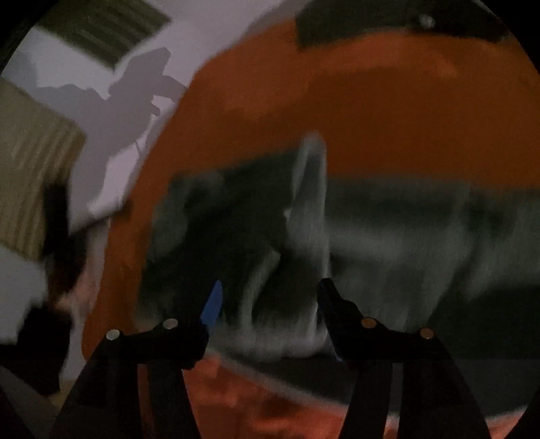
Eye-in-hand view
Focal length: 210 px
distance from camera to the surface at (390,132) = 0.19 m
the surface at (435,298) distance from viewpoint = 0.12 m
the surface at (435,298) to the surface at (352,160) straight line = 0.16 m
